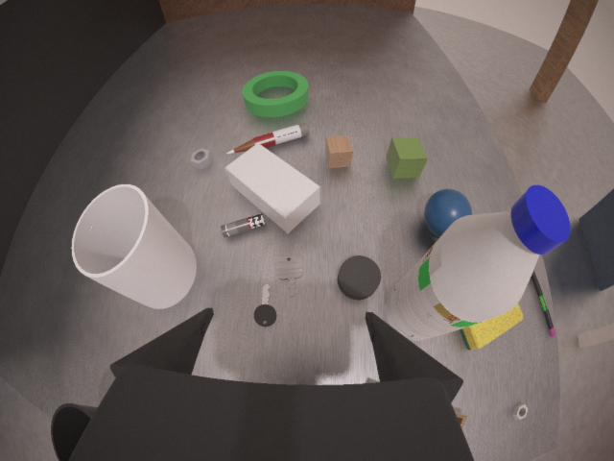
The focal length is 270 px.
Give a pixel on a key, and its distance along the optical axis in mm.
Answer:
(265, 310), 261 mm

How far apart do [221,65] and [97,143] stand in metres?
0.31

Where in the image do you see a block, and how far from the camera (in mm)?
(273,186), 289 mm

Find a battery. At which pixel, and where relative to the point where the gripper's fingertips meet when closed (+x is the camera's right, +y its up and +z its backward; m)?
(243, 225), offset (-0.060, 0.052, -0.151)

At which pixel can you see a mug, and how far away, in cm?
[152,257], 20.1 cm

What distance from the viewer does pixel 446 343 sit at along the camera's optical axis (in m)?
0.24

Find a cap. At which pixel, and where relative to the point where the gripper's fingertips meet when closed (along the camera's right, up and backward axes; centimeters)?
(359, 278), offset (6.2, -0.1, -11.9)

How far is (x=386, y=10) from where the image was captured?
2.271ft

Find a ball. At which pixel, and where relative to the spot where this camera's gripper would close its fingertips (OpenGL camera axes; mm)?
[445, 209], offset (153, 68, -111)

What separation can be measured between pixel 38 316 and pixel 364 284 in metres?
0.46

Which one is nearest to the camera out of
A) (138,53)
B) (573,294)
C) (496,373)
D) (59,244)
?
(496,373)

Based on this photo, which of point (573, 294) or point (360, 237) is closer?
point (360, 237)

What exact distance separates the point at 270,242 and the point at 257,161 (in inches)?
3.74

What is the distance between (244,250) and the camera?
29.6 cm

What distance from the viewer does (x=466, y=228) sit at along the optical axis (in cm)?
13.4

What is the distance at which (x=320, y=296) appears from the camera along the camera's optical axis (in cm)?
27.0

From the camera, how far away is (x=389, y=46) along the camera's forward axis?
530 millimetres

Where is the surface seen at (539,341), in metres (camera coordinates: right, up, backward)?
(0.284, -0.135, -0.227)

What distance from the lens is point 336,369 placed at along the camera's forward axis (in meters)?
0.24

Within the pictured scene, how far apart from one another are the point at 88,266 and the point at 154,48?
30.07 inches

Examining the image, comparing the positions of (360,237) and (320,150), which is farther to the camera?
(320,150)

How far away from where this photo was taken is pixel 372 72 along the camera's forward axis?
464 millimetres

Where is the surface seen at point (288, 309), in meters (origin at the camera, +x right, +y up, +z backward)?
(-0.019, -0.079, -0.265)
